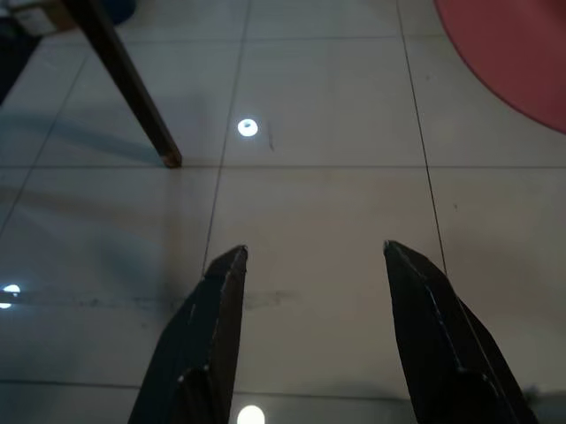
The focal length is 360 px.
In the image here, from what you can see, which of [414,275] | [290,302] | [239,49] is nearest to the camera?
[414,275]

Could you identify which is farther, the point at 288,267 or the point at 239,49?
the point at 239,49

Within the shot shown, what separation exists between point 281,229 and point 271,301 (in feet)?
0.564

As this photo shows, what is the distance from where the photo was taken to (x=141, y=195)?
93.2cm

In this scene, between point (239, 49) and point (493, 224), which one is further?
point (239, 49)

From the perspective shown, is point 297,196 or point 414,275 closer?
point 414,275

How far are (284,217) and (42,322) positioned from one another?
588mm

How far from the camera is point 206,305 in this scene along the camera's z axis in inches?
3.10

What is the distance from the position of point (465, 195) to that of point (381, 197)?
197 mm

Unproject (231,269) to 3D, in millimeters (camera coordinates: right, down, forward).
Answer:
(-15, 15, 94)

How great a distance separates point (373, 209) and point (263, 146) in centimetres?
34.3

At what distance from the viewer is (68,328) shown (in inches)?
31.56

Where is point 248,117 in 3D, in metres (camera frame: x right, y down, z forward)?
(-0.113, -0.279, 1.051)

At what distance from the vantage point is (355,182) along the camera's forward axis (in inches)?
35.62

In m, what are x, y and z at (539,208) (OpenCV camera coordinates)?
(0.580, -0.012, 0.839)

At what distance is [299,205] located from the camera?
0.884 meters

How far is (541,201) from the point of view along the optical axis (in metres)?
0.846

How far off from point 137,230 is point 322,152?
504mm

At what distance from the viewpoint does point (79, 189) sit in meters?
0.957

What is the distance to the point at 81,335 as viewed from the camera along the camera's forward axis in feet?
2.606

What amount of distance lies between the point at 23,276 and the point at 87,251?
0.152 meters

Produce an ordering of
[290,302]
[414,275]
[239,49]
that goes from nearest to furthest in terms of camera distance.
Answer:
[414,275], [290,302], [239,49]

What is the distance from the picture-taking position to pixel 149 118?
82.9 cm
